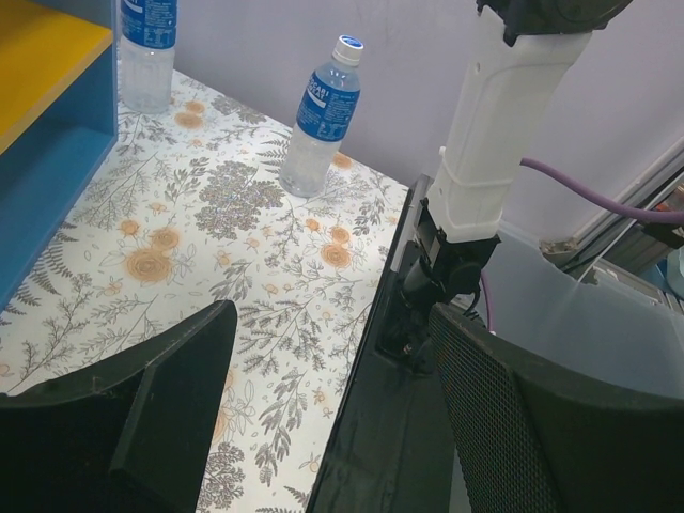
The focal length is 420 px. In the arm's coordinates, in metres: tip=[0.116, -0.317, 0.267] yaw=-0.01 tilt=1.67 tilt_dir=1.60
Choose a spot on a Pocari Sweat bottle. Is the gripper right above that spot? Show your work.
Pocari Sweat bottle: pixel (333, 90)
Where the gripper would land: (215, 505)
Gap right in the picture: about 0.025 m
Gap up in the picture: about 0.384 m
Picture right, in the arm's axes = (cos(yaw), sin(yaw)) = (cos(-0.01), sin(-0.01)) = (1.000, -0.010)
Picture up, in the arm's axes = (-sin(yaw), cos(yaw)) = (0.010, 1.000)
Move = gap right * picture right + gap up * picture up = 0.025 * (1.000, -0.010) + 0.384 * (0.010, 1.000) = (0.029, 0.384) m
Target = tip + move = (0.116, -0.317) + (0.029, 0.384) = (0.145, 0.067) m
Distance to move = sqrt(0.029^2 + 0.384^2) = 0.385 m
Lined up (within 0.02 m)? 0.385 >= 0.02, so no
